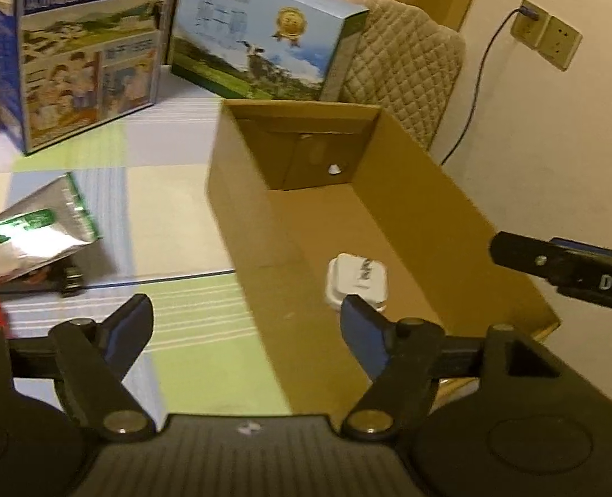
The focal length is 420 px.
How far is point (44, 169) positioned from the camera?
42.1 cm

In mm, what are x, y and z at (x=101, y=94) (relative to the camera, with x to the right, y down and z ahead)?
(-262, -197, 466)

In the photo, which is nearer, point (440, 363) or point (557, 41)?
point (440, 363)

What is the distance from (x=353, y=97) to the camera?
2.621ft

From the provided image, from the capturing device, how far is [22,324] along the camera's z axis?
30.3cm

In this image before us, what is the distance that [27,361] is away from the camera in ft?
0.263

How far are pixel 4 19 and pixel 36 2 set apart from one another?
0.044 metres

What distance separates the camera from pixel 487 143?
0.879m

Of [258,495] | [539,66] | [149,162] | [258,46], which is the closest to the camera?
[258,495]

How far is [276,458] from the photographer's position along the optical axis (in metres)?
0.056

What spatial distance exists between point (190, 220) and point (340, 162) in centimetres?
21.2

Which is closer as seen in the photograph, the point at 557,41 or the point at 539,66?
the point at 557,41

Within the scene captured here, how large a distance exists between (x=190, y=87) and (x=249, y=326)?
43.7 cm

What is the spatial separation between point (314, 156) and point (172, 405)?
0.329m

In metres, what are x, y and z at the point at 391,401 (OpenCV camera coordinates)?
(0.016, 0.028, 0.071)

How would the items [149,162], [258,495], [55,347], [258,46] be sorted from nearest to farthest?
[258,495]
[55,347]
[149,162]
[258,46]

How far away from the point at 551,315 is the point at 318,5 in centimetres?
47.5

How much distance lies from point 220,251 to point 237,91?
12.25 inches

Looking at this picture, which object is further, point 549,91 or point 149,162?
point 549,91

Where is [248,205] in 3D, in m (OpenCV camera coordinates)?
(-0.050, -0.038, 0.360)

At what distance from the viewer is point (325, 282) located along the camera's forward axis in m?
0.450

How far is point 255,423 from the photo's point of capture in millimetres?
63

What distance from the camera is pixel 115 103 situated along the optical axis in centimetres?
49.9
